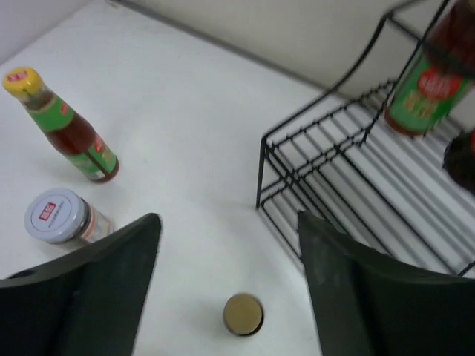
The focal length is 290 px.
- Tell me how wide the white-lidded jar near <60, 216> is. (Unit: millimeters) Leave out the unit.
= 56
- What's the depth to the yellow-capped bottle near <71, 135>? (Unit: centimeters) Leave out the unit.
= 35
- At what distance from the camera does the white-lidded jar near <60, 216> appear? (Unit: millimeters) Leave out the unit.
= 318
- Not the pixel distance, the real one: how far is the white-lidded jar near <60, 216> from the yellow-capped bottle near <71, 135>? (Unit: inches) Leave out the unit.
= 4
